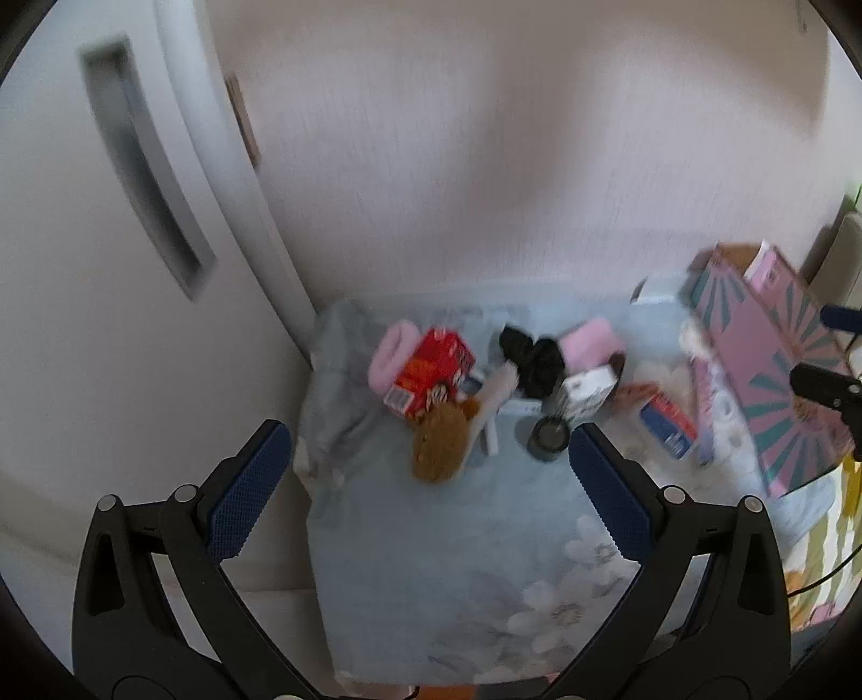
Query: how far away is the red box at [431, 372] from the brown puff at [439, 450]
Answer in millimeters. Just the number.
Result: 71
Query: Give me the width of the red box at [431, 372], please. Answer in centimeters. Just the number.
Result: 5.9
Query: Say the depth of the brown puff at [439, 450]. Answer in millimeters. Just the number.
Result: 268
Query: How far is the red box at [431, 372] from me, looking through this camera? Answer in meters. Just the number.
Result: 0.299
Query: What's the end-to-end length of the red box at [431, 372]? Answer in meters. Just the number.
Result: 0.092
